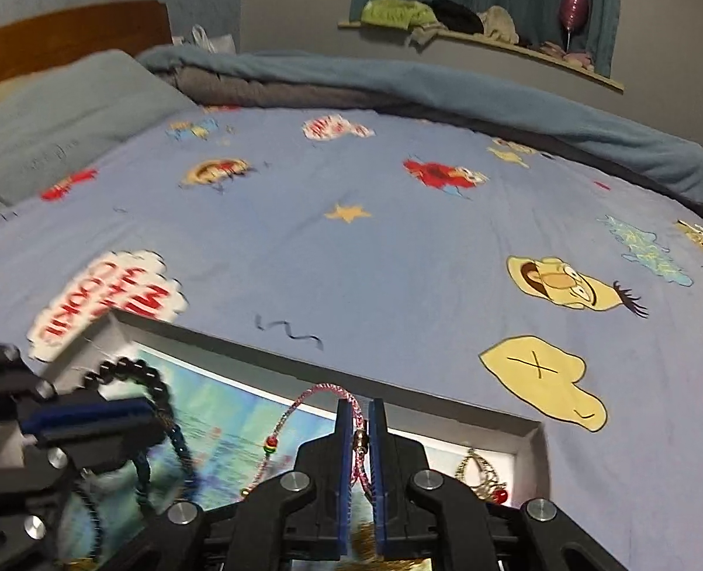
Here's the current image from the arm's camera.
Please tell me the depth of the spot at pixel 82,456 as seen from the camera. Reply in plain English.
I'd say 9.0 cm.
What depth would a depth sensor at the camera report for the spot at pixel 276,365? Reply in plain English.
19.1 cm, roughly.
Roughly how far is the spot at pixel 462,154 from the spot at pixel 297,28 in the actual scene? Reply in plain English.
It's about 179.3 cm.
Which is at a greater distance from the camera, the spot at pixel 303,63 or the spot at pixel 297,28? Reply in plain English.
My answer is the spot at pixel 297,28.
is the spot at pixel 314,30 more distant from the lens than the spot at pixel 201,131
Yep
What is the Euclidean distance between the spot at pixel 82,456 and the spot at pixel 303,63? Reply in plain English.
The distance is about 106.4 cm.
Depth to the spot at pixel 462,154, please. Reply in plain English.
The depth is 62.8 cm.
